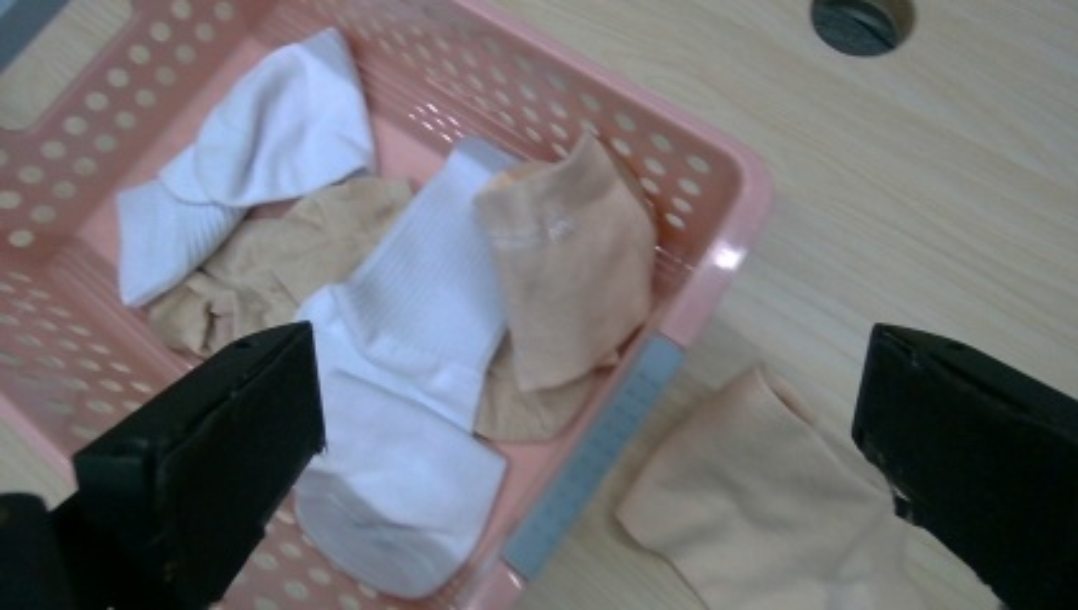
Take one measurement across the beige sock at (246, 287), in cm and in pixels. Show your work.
Physical size ~ 12.6 cm
Edges: (173, 347), (382, 178)
Size in pixels = sqrt((382 - 173)**2 + (347 - 178)**2) = 269 px
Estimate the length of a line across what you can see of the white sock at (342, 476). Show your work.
Physical size ~ 6.4 cm
Edges: (301, 520), (413, 403)
Size in pixels = sqrt((413 - 301)**2 + (520 - 403)**2) = 162 px
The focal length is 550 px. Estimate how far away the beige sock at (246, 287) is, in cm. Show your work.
Depth = focal length * physical size / size in pixels = 550 * 12.6 / 269 = 25.8 cm
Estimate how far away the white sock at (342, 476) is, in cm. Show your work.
Depth = focal length * physical size / size in pixels = 550 * 6.4 / 162 = 21.7 cm
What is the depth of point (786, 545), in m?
0.219
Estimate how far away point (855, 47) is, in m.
0.272
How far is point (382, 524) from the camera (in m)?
0.229
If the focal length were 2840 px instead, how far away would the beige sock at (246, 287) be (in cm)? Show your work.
Depth = focal length * physical size / size in pixels = 2840 * 12.6 / 269 = 133.0 cm
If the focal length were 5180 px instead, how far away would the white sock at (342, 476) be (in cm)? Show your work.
Depth = focal length * physical size / size in pixels = 5180 * 6.4 / 162 = 204.6 cm
